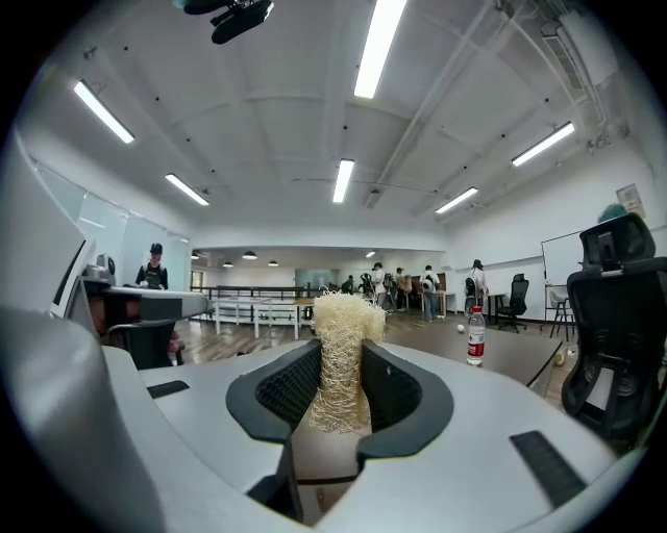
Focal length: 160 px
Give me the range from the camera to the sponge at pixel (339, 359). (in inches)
Approximately 3.7 in.
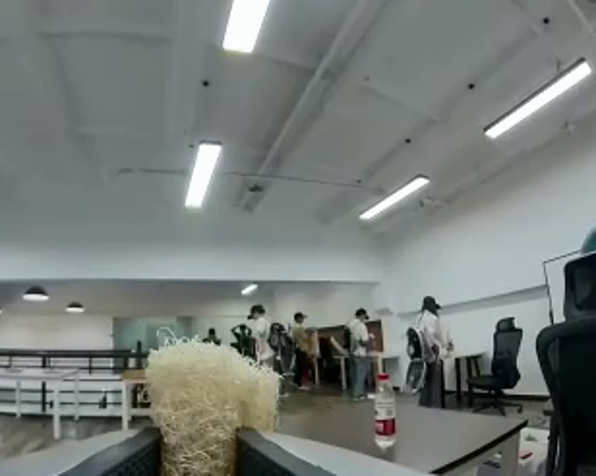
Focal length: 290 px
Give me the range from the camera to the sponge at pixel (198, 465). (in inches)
Approximately 3.1 in.
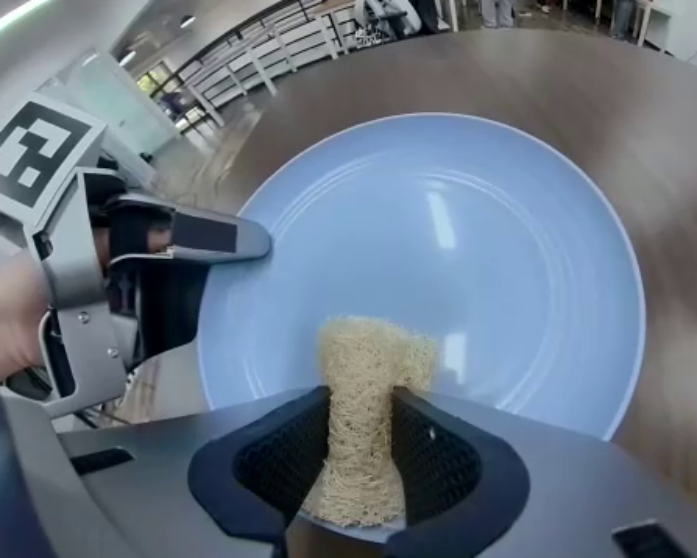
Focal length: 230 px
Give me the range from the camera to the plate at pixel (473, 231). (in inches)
Approximately 5.3 in.
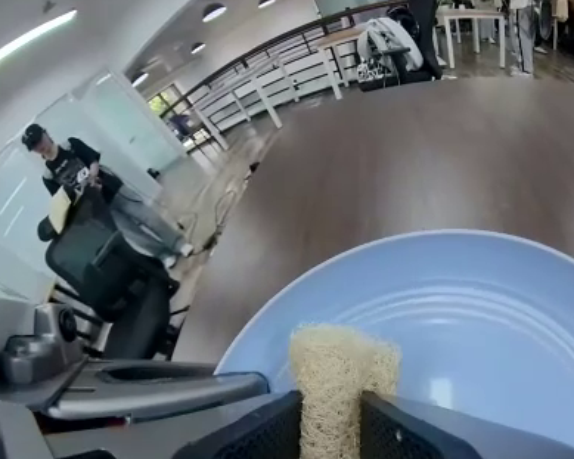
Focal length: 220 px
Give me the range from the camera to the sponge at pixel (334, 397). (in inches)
Approximately 3.2 in.
